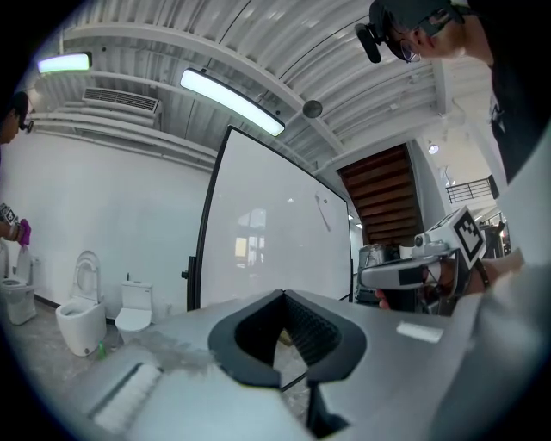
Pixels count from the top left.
> Any idea how far pixel <362, 198> is from pixel <352, 229> in cm? Round it.
165 cm
> Is the separation between pixel <272, 208> and the camera under 100 cm? (yes/no)
yes
> what is distance between pixel <256, 224> and pixel <272, 208>
Give it in cm. Round it.
11 cm
> Distance from camera: which is greater, pixel <272, 161> or pixel <352, 229>?
pixel <352, 229>
> Now determine: pixel <362, 198> or pixel <256, 224>, which is farther from the camera?
pixel <362, 198>
> Depth of pixel <207, 276> from the viewer in cm? Round it.
36 cm
